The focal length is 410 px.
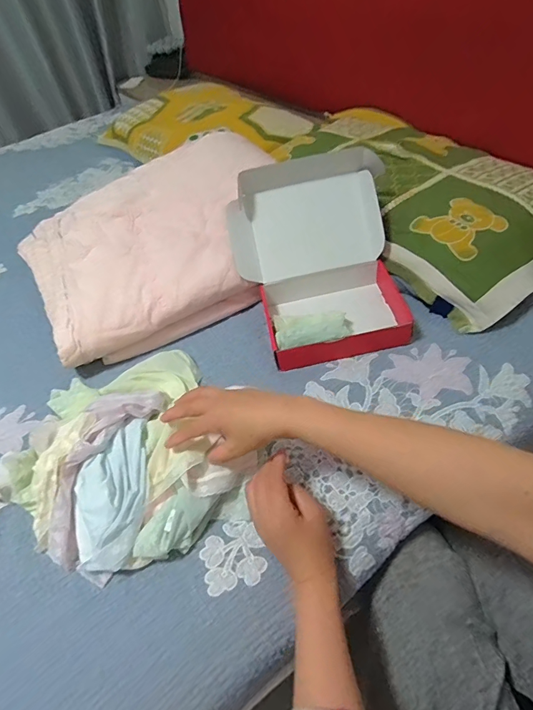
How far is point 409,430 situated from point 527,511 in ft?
0.339

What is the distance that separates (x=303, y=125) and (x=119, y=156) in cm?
54.9

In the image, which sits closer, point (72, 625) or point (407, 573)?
point (72, 625)

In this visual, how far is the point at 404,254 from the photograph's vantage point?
0.653m

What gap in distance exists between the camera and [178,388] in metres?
0.578

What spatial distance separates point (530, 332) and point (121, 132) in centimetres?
115.1

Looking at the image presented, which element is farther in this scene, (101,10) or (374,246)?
(101,10)

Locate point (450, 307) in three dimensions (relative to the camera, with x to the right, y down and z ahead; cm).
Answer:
(27.9, -7.3, 62.4)

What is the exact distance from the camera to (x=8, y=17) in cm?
135.1

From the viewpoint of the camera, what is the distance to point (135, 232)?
719mm

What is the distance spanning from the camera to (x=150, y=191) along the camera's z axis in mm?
785

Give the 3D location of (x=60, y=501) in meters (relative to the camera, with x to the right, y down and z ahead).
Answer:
(-0.223, 0.159, 0.445)

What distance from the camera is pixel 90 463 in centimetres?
46.2

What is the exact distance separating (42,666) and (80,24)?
1.876 meters

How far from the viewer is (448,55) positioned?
1.100 m

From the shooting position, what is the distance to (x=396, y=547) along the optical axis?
0.480 metres

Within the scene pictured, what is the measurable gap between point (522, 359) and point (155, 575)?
1.788 feet

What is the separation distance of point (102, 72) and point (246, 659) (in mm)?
1957

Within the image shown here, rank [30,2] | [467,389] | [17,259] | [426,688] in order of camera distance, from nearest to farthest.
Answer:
[426,688], [467,389], [17,259], [30,2]

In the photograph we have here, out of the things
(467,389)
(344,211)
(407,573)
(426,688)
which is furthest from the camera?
(344,211)

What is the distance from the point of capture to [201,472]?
1.549ft

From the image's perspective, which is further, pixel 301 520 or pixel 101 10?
pixel 101 10

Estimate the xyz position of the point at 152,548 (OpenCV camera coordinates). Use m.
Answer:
(-0.119, 0.202, 0.430)
